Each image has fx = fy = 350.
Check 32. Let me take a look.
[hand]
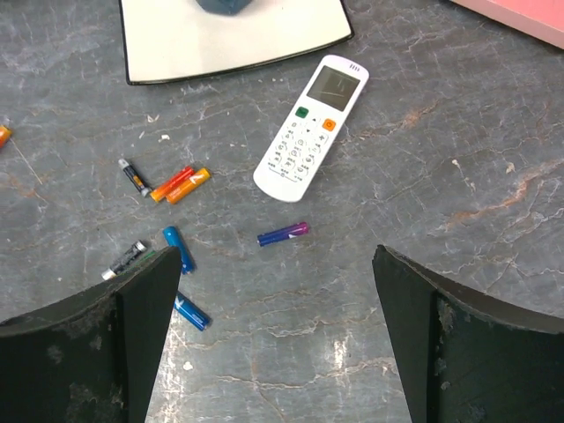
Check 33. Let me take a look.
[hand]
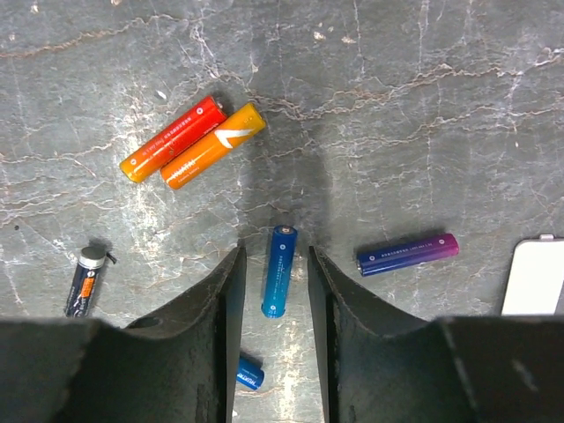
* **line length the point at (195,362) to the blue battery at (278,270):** 84 millimeters.
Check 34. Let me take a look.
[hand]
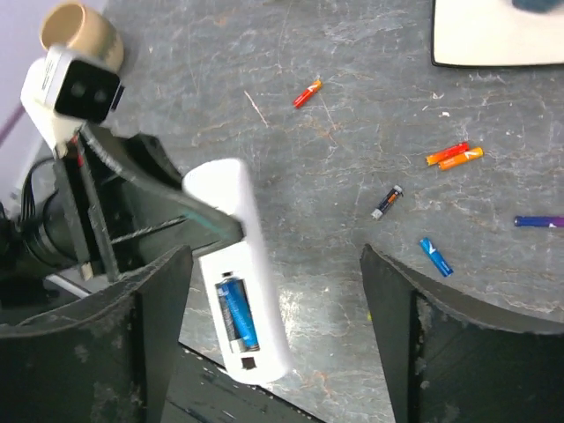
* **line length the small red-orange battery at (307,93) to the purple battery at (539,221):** 283 millimeters.
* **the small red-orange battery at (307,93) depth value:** 430 millimeters.
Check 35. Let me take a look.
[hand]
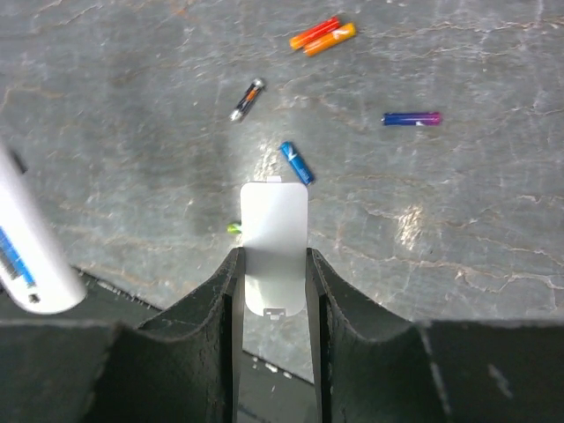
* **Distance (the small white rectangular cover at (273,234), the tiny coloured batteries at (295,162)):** 167 millimeters.
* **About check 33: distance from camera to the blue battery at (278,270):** 149 millimeters.
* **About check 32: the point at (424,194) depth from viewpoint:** 301 millimeters.
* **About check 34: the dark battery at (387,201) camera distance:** 368 millimeters.
